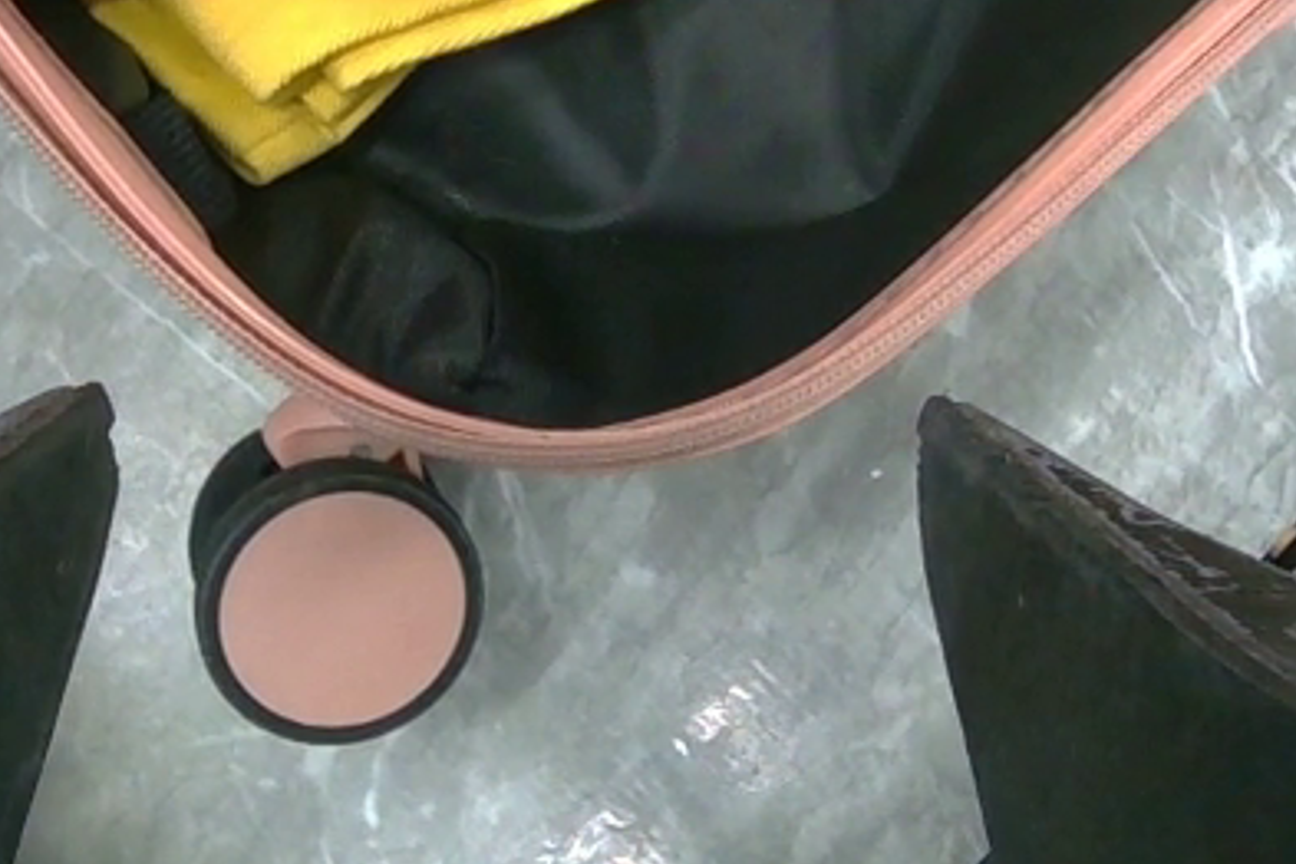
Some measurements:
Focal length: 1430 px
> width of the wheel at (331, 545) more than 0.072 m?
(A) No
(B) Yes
A
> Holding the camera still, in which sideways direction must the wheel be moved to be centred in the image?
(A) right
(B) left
A
